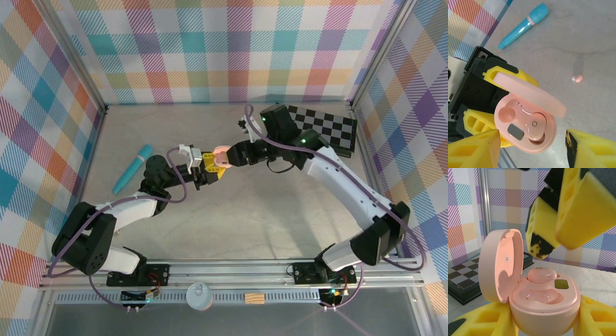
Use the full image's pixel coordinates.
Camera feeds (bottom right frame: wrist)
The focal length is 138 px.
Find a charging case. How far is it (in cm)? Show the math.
Location: (546, 308)
Opposite edges: (482, 246), (571, 327)
Size in the image = sqrt((571 - 482)**2 + (327 - 246)**2) = 120 px
Actual size ~ 5.6 cm
Distance = focal length * actual size / size in the image = 138 * 5.6 / 120 = 6.4 cm
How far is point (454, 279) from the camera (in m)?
0.451
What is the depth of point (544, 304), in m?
0.062
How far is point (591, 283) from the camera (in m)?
0.547
